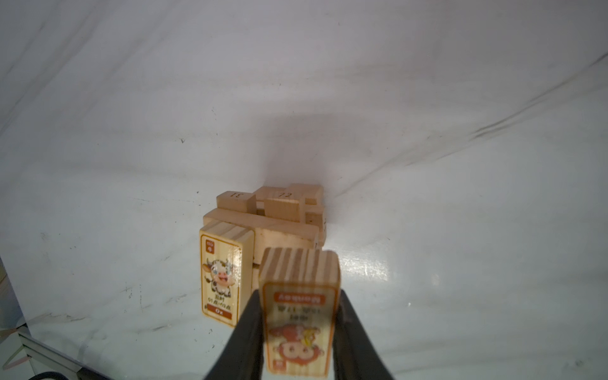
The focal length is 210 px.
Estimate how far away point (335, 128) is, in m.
0.171
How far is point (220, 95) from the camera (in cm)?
19.5
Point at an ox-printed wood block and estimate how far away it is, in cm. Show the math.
Location: (226, 240)
Endpoints: (221, 321), (227, 222)
Apparent span = sqrt((227 - 221)^2 + (321 - 222)^2) = 99 px
Real span ≈ 6.0 cm
Depth = focal length * real span / apparent span = 210 * 6.0 / 99 = 12.7 cm
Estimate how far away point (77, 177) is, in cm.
28.7
